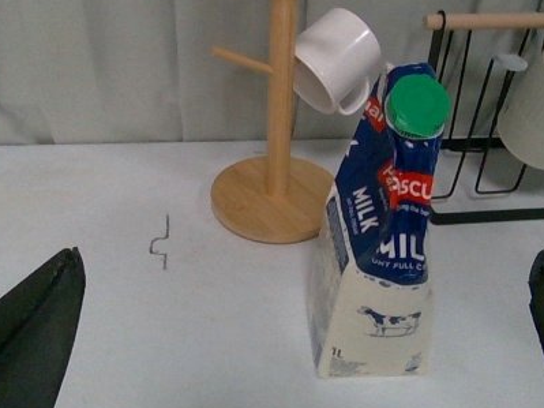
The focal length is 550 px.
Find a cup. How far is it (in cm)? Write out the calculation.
Location: (336, 49)
Opposite edges: (337, 8), (337, 112)
Apparent span = 112 - 8 = 104 px
Actual span: about 8.9 cm
Depth = focal length * actual span / apparent span = 550 * 8.9 / 104 = 47.1 cm
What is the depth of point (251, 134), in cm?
61.7
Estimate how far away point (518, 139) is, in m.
0.468
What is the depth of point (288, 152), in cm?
48.9
